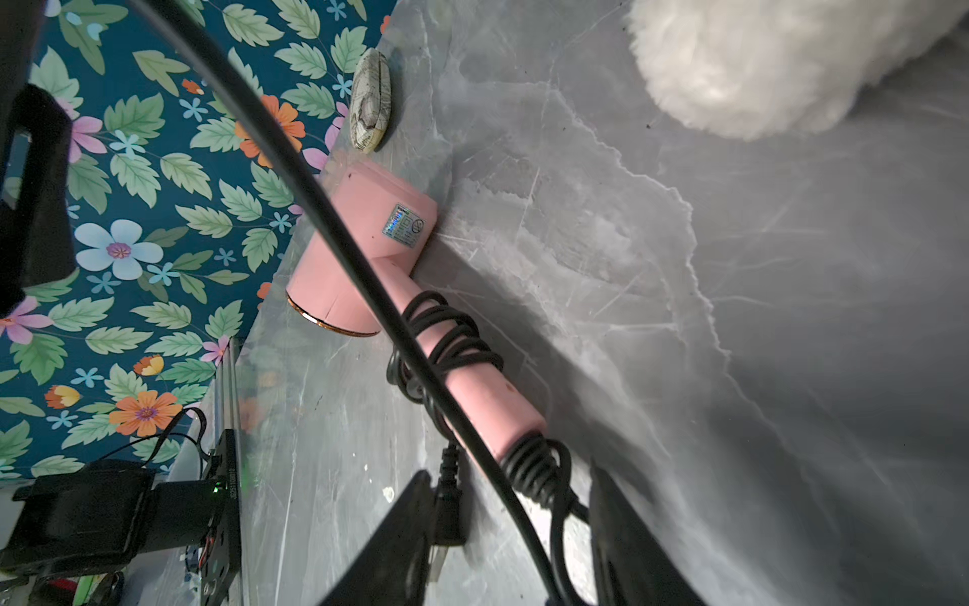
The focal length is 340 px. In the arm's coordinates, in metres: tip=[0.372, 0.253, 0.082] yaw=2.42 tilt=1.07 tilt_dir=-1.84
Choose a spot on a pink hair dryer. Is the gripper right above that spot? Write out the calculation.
Pink hair dryer: pixel (388, 215)
Going straight down, the gripper lands at: (507, 488)
Gap right in the image ≈ -0.116 m
Gap up in the image ≈ 0.154 m
Image right, in the arm's axes = (cos(yaw), sin(yaw)) = (cos(2.42), sin(2.42)) = (-0.751, 0.661)
Image up, in the arm's axes = (-sin(yaw), cos(yaw)) = (-0.661, -0.751)
Move = gap right × image right + gap up × image up = -0.116 × (-0.751, 0.661) + 0.154 × (-0.661, -0.751) = (-0.015, -0.192) m
New position = tip + move = (0.372, 0.253) + (-0.015, -0.192) = (0.357, 0.061) m
Distance to move = √((-0.015)² + (-0.192)²) = 0.193 m
Lined up (within 0.02 m)? 0.193 ≥ 0.02, so no
